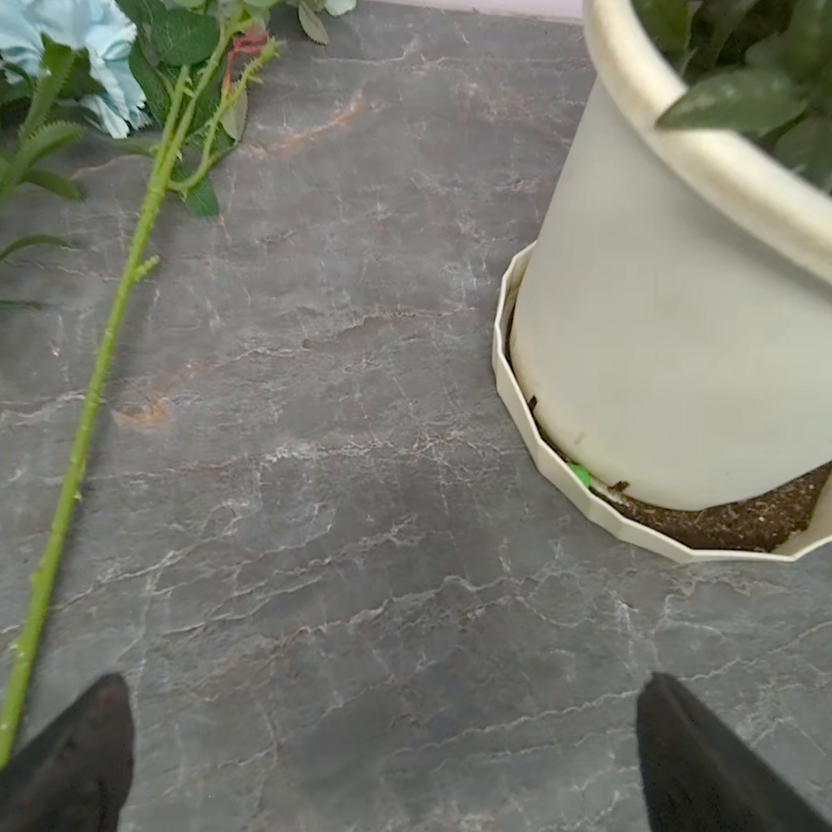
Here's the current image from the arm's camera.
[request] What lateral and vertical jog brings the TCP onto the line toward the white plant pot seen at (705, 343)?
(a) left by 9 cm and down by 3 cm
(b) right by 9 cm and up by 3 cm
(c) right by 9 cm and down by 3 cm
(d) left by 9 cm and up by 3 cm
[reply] b
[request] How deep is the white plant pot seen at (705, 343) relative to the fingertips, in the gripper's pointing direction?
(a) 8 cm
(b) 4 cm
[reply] a
